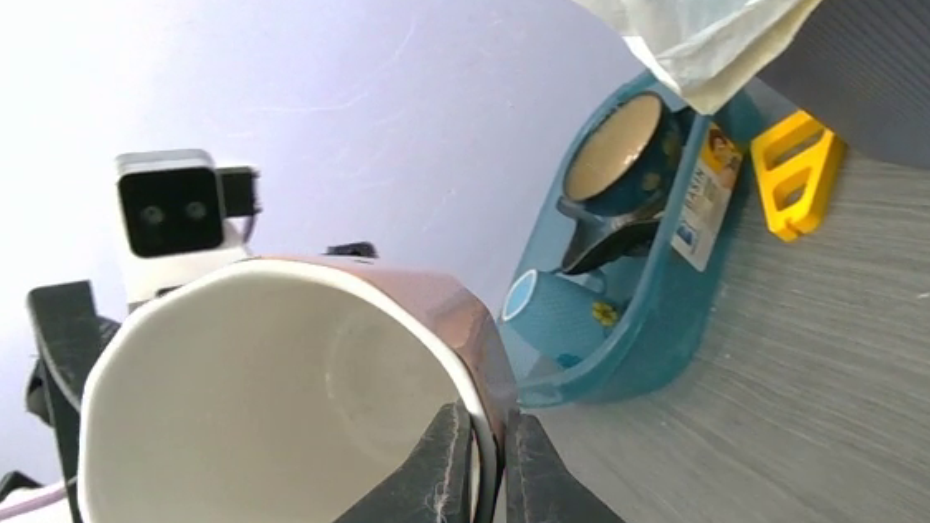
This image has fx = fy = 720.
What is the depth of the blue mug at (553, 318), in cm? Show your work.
Actual size ~ 7.2 cm
Edges: (535, 347), (579, 281)
Apparent size = sqrt((579 - 535)**2 + (347 - 281)**2) = 79 px
Distance from the camera = focal length * actual size / apparent size = 720 * 7.2 / 79 = 65.6 cm
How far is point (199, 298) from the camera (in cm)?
13.7
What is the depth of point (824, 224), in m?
0.518
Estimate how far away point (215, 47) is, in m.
0.715
